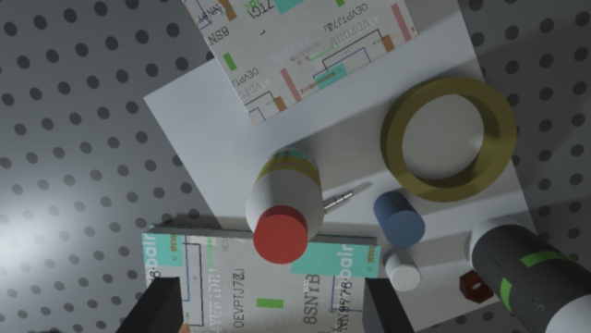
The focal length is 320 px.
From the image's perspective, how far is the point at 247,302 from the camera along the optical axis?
0.310 meters

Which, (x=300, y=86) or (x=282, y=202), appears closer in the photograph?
(x=282, y=202)

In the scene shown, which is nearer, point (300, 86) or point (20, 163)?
point (300, 86)

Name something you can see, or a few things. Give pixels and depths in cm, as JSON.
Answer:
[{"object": "bottle", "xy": [285, 205], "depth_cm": 18.4}, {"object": "book", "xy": [259, 286], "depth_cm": 30.5}, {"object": "box", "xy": [296, 44], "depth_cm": 22.4}, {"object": "cylinder", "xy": [398, 219], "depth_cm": 25.3}, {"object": "nut", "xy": [476, 292], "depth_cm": 31.2}]

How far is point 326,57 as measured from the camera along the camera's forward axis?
226 millimetres

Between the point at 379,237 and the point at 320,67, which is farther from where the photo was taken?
the point at 379,237

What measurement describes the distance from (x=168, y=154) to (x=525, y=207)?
32.8 centimetres

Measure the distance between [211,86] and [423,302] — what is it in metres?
0.291

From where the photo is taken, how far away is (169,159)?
293mm

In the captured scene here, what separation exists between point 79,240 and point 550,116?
446 millimetres

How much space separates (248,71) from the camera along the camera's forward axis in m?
0.230

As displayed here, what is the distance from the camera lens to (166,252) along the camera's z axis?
0.298m

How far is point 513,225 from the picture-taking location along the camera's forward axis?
28.1 centimetres

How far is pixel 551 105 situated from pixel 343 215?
19.8 centimetres

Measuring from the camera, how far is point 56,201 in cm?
30.7

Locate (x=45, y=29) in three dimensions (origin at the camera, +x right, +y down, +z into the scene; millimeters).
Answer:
(-206, -113, 266)

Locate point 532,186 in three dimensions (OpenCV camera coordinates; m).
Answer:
(0.212, 0.018, 0.289)

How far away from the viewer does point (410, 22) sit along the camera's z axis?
0.218 metres
